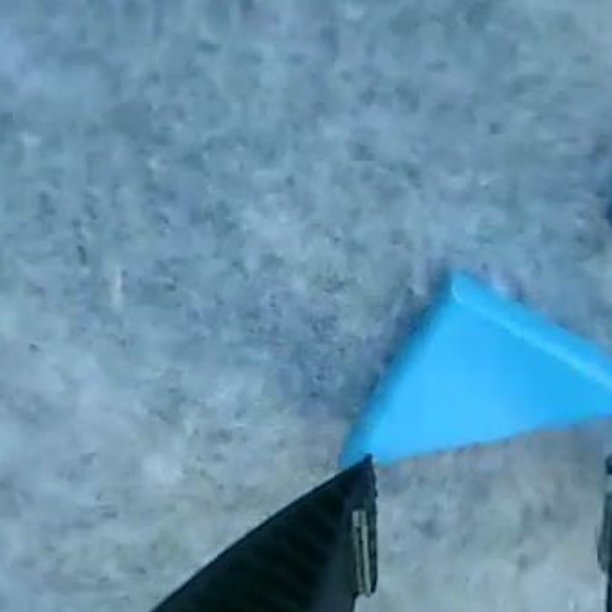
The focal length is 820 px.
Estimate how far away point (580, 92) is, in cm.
10.3
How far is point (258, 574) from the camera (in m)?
0.102
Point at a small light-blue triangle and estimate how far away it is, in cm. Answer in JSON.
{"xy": [490, 377], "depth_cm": 11.3}
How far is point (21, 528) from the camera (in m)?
0.139
